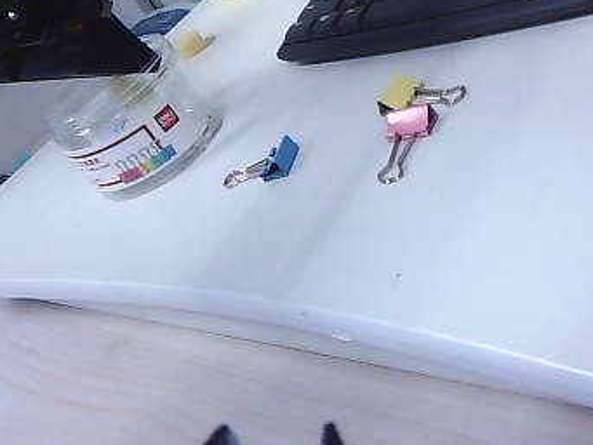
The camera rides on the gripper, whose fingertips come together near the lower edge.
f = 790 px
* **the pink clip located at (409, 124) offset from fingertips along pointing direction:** 28.1 centimeters
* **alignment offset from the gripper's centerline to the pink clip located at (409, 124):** right 3.0 centimeters / down 12.6 centimeters
